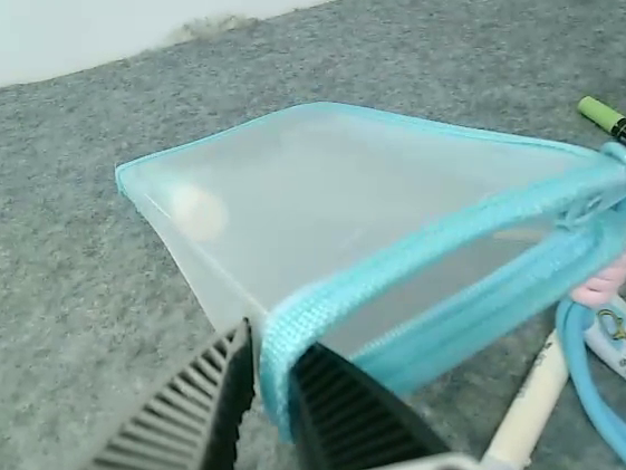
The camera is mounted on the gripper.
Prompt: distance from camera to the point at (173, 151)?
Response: 29.3 centimeters from the camera.

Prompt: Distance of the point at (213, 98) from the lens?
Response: 34.9 centimeters.

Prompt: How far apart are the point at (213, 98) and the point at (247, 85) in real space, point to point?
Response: Just about 2.5 centimeters.

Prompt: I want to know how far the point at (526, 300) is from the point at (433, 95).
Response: Estimated: 20.1 centimeters.

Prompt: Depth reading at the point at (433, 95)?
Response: Estimated at 31.8 centimeters.

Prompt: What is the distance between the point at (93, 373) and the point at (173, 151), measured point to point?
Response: It's about 13.2 centimeters.

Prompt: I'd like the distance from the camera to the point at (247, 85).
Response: Maybe 35.4 centimeters.

